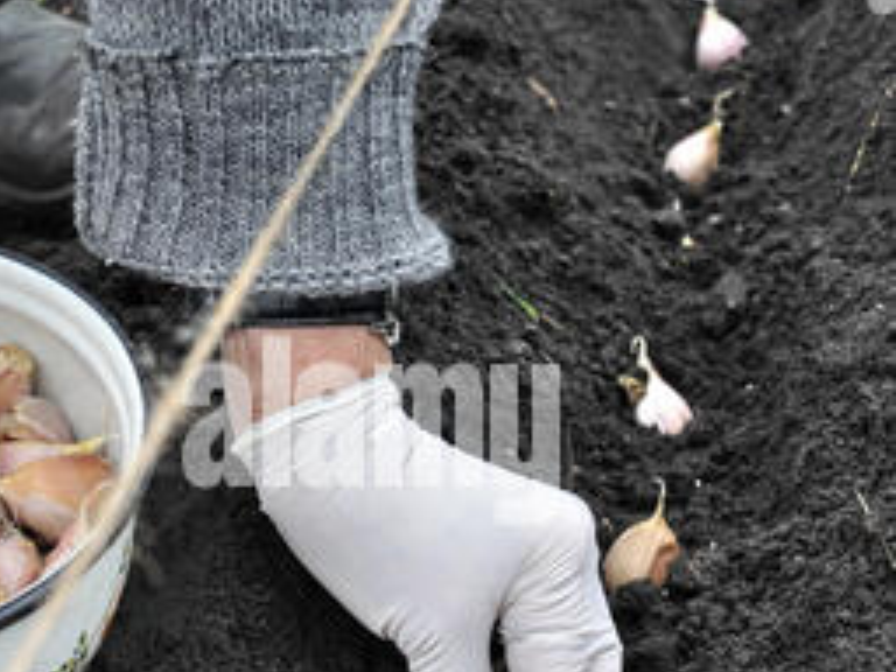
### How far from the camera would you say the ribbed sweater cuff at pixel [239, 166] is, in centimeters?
90

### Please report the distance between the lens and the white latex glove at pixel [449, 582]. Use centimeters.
96

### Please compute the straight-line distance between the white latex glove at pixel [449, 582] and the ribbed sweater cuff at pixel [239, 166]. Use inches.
6

